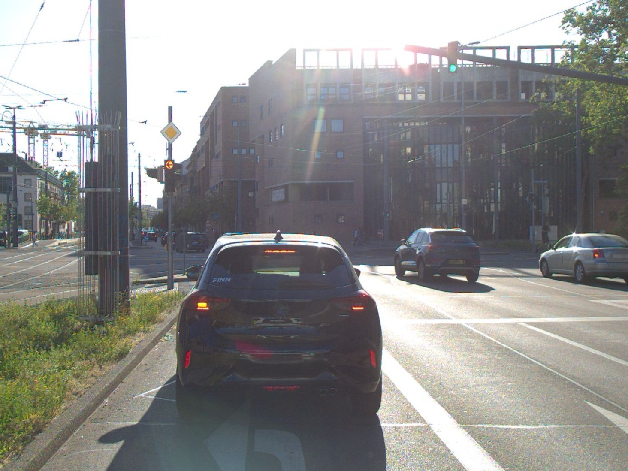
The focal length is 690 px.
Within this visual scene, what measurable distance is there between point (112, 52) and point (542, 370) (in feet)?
24.9

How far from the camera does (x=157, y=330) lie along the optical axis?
381 inches

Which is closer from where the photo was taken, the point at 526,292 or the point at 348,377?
the point at 348,377

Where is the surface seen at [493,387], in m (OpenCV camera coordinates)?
(1.76, 1.43, 6.92)

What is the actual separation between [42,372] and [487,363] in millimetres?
4870

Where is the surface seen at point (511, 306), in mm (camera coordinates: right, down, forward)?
(3949, 1365, 14058)

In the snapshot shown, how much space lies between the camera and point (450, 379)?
23.8ft

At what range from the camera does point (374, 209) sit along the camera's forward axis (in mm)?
74938

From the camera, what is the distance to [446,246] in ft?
66.3

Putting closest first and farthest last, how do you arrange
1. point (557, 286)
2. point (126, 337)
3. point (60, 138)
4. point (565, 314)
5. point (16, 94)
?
point (126, 337), point (565, 314), point (557, 286), point (16, 94), point (60, 138)

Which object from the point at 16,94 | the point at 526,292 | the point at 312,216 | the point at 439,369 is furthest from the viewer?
the point at 312,216

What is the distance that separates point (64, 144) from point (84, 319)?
1202 inches

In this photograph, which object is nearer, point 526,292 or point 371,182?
point 526,292

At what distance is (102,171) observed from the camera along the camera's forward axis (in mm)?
10505

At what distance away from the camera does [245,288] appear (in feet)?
17.7

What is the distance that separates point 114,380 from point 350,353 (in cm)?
255

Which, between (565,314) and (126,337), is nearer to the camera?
(126,337)

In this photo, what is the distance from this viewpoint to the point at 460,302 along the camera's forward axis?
14.9 m

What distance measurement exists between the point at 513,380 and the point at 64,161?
3614 cm

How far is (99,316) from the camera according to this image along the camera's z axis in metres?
10.3

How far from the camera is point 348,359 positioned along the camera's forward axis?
5.34 meters

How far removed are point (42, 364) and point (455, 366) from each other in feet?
14.6

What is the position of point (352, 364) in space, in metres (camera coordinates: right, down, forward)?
(0.30, 0.95, 5.37)
